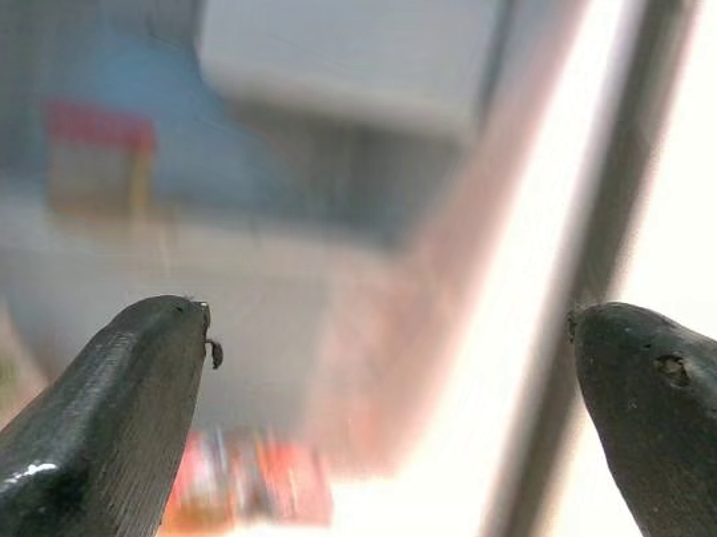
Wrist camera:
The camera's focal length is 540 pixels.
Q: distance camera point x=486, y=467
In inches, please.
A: 12.4 in
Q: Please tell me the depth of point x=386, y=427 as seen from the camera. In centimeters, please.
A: 45.1 cm
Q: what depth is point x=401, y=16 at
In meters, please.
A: 0.321 m
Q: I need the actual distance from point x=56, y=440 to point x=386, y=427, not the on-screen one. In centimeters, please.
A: 41.3 cm
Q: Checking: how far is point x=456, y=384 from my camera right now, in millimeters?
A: 355 mm
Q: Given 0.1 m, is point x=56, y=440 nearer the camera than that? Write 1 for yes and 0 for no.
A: 1
